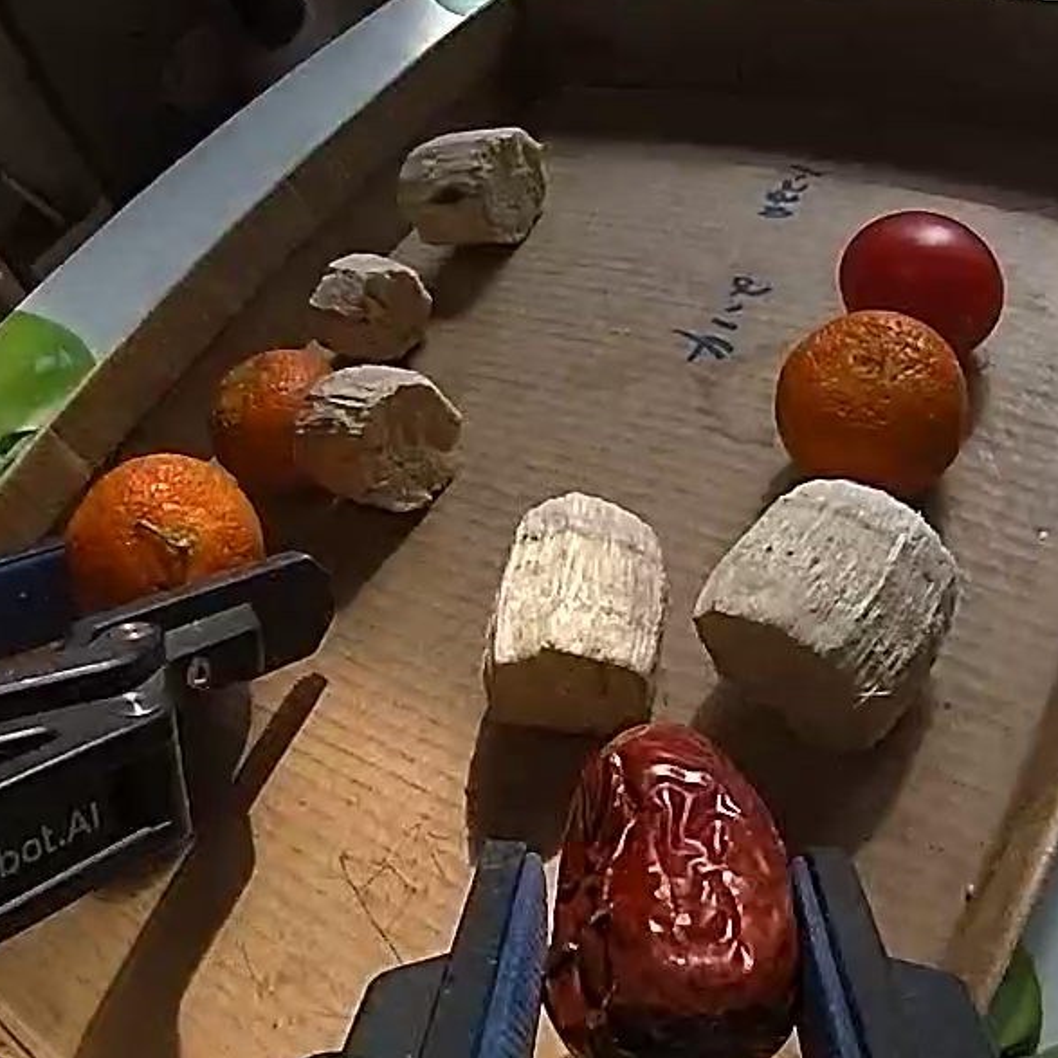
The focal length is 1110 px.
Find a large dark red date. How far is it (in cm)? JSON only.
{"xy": [674, 939], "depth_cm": 10.4}
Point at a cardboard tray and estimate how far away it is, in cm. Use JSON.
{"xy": [725, 127], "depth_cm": 27.2}
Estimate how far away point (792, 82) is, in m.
0.27
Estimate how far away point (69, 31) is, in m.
1.55
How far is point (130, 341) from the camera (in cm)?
22.5
